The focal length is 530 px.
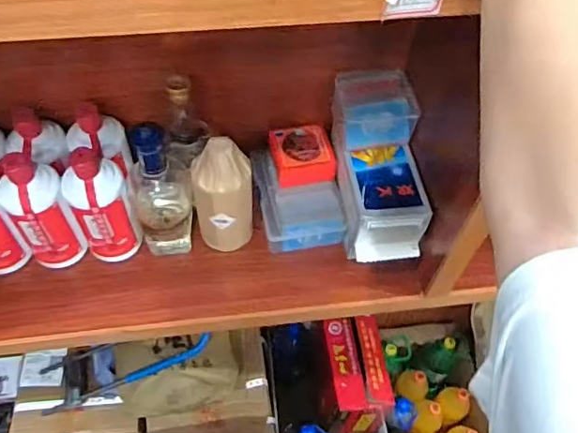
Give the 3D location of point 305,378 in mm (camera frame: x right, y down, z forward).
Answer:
(43, 433, 1416)

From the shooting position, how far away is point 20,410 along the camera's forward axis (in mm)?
977

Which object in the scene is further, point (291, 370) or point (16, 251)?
point (291, 370)

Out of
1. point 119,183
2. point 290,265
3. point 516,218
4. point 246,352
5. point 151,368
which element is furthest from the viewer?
point 246,352

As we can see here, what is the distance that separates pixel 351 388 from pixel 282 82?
0.747m

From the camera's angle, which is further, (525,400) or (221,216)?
(221,216)

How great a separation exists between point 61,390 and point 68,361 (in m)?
0.055

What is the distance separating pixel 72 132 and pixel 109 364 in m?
0.482

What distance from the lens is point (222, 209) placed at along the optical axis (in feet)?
2.266

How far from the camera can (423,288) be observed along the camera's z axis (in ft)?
2.516

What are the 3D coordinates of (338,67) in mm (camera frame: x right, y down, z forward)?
(70, -213, 755)

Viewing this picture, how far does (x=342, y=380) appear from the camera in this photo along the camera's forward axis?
1.213m

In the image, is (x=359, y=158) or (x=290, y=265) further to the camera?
(x=290, y=265)

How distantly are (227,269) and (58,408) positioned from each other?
468mm

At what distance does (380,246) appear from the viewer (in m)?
0.726

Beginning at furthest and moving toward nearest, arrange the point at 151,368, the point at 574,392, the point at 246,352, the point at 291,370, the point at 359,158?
1. the point at 291,370
2. the point at 246,352
3. the point at 151,368
4. the point at 359,158
5. the point at 574,392

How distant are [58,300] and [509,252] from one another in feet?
2.178

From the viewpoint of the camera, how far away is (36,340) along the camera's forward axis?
2.426 feet

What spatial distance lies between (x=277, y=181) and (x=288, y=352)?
74.8cm

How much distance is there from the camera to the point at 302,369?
141.7cm

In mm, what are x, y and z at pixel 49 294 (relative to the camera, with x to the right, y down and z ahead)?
(-348, 114, 756)

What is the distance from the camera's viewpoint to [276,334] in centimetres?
143.8

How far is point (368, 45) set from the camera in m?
0.734
